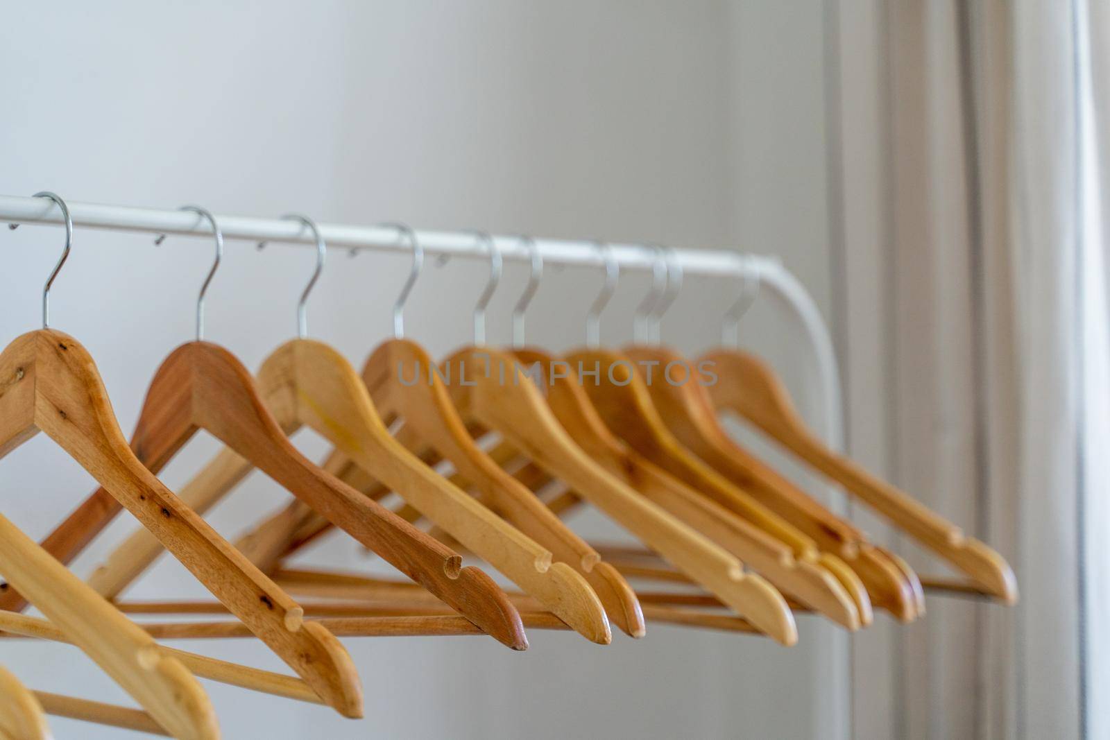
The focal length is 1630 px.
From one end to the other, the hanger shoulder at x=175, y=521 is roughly 0.229 meters.
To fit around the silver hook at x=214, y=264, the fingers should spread 0.039 meters.
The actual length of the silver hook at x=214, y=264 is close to 0.075 meters.
